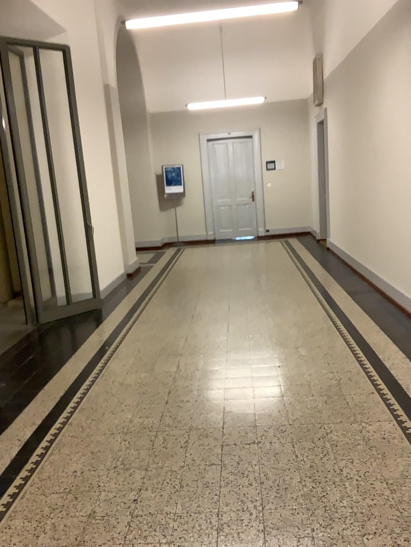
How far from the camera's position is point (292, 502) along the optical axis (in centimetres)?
249

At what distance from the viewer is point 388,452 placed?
285cm

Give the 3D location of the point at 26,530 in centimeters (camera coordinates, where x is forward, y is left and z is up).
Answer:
(245, 81, -117)

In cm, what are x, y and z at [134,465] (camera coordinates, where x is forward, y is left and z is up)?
(292, 38, -104)

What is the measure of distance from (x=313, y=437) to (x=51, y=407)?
182cm

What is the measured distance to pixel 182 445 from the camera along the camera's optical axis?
3094mm

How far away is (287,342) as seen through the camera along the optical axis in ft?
15.6

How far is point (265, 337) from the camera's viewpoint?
4930 mm

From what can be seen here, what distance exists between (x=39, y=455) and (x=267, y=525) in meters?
1.44

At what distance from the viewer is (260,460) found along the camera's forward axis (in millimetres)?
2879

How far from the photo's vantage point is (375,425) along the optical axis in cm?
315

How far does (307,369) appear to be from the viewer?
4090mm

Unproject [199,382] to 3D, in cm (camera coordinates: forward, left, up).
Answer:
(400, 4, -81)

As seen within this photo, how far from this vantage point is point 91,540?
2.34 metres

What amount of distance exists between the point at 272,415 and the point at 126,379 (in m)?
1.28
